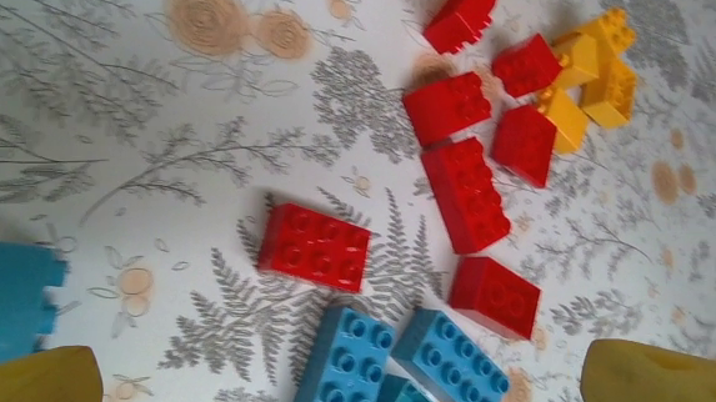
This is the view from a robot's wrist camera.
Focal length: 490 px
[request] To grab the red lego at 309,245 from the side while staying clear of the blue brick at 9,316, approach from its left or right side, camera's view?
[reply] right
[request] In a horizontally flipped copy of this image, which side of the red lego at 309,245 would the blue brick at 9,316 be on, right or left?
[reply] right
